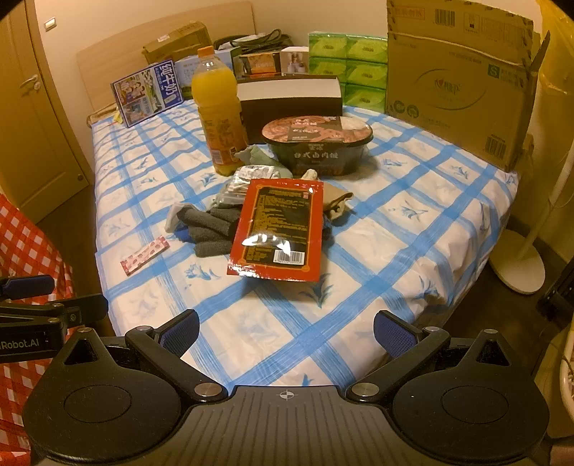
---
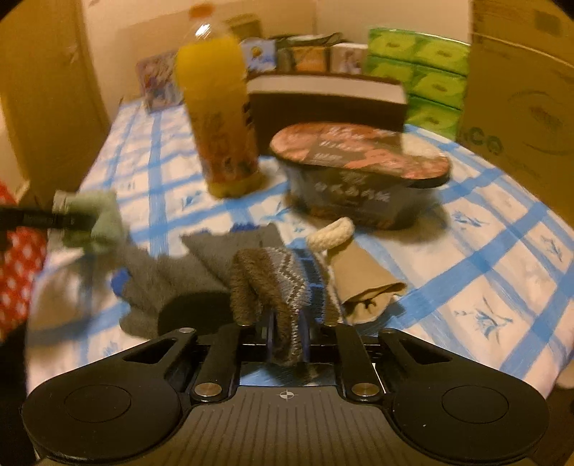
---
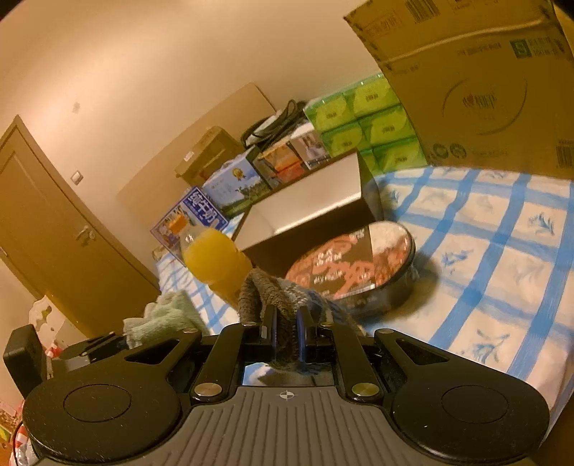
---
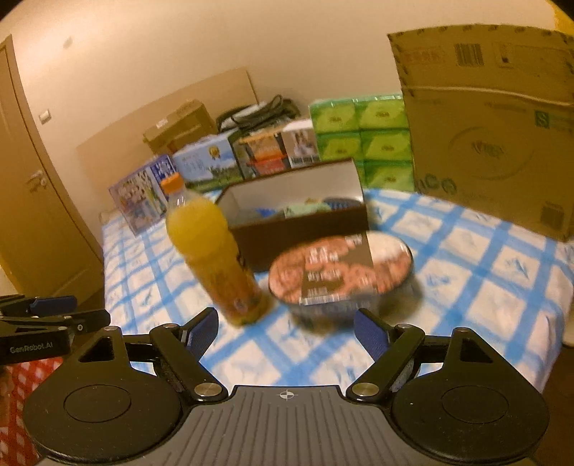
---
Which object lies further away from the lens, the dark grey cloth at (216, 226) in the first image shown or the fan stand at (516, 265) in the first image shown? the fan stand
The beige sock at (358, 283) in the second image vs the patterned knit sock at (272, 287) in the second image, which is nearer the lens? the patterned knit sock
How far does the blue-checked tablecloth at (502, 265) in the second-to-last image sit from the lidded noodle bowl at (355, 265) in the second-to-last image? ~220 millimeters
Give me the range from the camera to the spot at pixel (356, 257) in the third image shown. ~373 millimeters
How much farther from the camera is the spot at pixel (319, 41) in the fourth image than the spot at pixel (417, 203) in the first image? 662 millimeters
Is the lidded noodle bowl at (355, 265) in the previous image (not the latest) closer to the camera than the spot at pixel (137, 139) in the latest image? yes
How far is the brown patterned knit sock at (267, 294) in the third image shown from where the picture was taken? ~138 millimeters
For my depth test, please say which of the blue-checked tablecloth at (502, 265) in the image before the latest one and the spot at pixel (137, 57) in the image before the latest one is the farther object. the spot at pixel (137, 57) in the image before the latest one
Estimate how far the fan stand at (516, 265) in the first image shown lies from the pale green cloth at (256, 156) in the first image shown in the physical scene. ~1065 millimeters
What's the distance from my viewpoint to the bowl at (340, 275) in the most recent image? ~359 millimeters
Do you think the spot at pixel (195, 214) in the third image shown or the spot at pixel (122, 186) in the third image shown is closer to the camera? the spot at pixel (195, 214) in the third image shown
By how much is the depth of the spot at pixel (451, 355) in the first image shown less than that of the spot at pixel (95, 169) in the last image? 1276 millimeters
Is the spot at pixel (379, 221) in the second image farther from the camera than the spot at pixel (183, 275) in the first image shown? no
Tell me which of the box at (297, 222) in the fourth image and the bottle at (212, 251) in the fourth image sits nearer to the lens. the bottle
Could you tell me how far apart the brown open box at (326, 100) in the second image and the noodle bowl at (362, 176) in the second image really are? ~173 millimeters
